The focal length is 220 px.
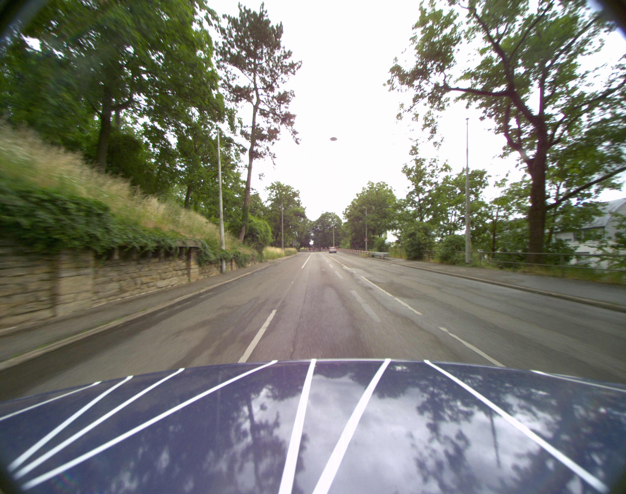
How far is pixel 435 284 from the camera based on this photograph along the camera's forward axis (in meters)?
9.42

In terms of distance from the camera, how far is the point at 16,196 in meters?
4.12

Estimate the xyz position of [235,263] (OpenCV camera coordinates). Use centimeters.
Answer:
(-551, 95, 1537)

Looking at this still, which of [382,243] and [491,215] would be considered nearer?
[491,215]

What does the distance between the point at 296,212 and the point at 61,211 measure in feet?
157

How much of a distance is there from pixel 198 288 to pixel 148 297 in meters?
1.96

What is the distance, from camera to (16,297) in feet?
14.1

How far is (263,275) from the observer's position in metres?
14.2

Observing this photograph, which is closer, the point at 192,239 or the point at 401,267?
the point at 192,239

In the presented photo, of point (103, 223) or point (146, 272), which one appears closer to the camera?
point (103, 223)

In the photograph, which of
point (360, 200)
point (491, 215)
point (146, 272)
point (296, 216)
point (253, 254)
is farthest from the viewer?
point (296, 216)

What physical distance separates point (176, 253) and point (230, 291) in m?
2.53

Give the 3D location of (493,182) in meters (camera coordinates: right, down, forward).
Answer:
(18.77, -7.04, 23.08)

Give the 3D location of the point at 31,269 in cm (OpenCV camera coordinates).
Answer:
(-586, 42, 456)

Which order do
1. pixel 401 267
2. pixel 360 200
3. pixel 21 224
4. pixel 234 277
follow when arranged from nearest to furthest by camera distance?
pixel 21 224, pixel 234 277, pixel 401 267, pixel 360 200

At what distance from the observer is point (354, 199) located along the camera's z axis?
50662mm

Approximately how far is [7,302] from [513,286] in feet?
45.0

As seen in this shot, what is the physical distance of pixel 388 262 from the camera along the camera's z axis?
21.0 metres

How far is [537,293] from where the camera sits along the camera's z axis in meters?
6.91

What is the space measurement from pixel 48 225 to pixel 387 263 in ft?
66.8

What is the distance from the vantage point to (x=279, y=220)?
53361 millimetres

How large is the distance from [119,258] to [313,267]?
500 inches

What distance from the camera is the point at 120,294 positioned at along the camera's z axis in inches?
256
